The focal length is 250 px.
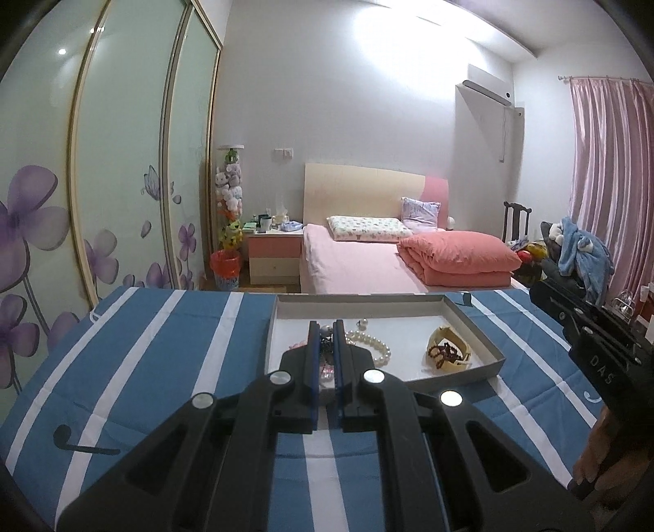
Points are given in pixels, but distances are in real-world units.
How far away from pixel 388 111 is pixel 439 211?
1126mm

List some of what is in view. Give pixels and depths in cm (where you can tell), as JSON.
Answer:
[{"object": "striped cloth", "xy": [143, 348], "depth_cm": 29.3}, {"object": "pink bed", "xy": [368, 262], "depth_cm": 154.1}, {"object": "nightstand", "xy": [274, 253], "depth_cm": 202.2}, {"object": "grey tray", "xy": [476, 332], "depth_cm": 35.2}, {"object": "white pearl bracelet", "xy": [376, 344]}, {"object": "red bin", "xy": [225, 266], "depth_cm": 188.0}]

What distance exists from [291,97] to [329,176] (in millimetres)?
832

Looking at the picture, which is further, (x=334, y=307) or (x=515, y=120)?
(x=515, y=120)

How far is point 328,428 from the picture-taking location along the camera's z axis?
225 millimetres

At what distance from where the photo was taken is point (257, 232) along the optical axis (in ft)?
6.467

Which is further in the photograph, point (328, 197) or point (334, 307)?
point (328, 197)

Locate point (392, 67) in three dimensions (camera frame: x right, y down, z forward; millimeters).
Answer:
(654, -1974, 1842)

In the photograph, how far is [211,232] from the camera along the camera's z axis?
2.135m

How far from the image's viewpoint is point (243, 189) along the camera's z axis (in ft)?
6.931

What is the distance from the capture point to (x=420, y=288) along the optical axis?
1.271 m

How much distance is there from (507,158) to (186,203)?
3.493 metres

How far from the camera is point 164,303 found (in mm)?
416

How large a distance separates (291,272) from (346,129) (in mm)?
1384

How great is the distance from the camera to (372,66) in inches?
71.86

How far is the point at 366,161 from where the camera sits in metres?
2.177

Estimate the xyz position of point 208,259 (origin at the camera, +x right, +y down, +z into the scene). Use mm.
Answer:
(-1082, -71, 2133)

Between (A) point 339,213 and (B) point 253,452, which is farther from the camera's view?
(A) point 339,213
